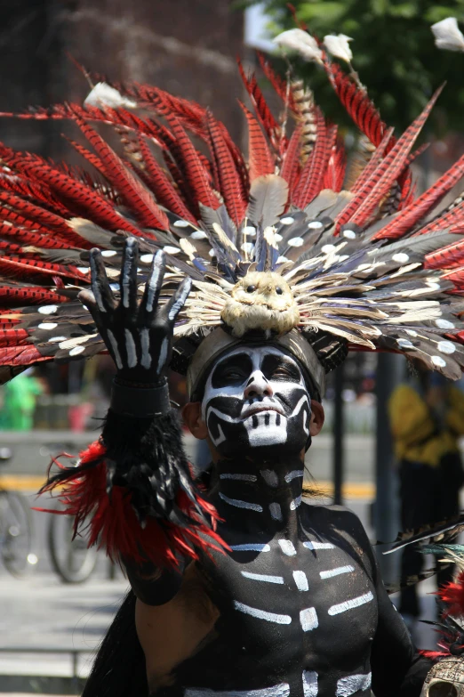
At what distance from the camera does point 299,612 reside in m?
5.39

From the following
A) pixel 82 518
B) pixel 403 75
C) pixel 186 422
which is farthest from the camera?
pixel 403 75

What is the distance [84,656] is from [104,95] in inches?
221

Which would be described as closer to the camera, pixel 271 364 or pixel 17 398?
pixel 271 364

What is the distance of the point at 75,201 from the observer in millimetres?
6348

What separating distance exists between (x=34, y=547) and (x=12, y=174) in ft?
50.3

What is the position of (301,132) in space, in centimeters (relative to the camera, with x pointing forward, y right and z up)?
(735, 24, 75)

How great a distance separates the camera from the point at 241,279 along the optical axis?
231 inches

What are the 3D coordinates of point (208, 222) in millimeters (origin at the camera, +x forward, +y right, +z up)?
(6520, -72, 385)

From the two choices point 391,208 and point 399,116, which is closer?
point 391,208

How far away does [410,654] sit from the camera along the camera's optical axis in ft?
20.0

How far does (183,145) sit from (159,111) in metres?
0.29

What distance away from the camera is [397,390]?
14.9m

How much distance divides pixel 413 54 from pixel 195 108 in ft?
21.0

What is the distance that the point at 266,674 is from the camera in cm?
527

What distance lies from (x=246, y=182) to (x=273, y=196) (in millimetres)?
432

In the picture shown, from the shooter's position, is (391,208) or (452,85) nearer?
(391,208)

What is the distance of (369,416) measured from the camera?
36.9 metres

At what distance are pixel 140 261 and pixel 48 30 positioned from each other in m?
34.3

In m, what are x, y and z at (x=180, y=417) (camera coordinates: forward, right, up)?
(5.47, -0.13, -0.18)

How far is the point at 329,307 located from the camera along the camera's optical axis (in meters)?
5.92

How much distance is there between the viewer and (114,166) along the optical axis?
6.52 meters

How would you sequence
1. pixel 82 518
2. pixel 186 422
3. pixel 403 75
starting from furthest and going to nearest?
pixel 403 75
pixel 186 422
pixel 82 518
